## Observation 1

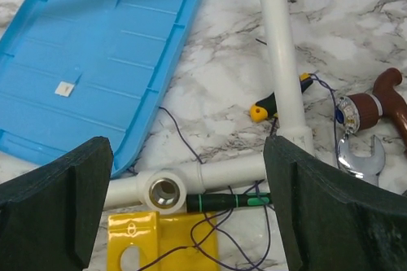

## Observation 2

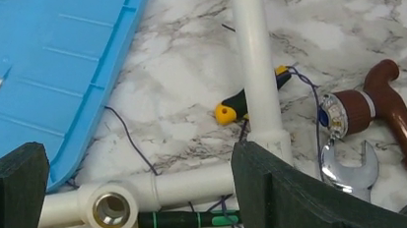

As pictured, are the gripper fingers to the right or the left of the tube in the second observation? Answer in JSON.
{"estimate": "left"}
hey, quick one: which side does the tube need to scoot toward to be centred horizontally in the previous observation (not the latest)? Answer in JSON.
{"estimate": "left"}
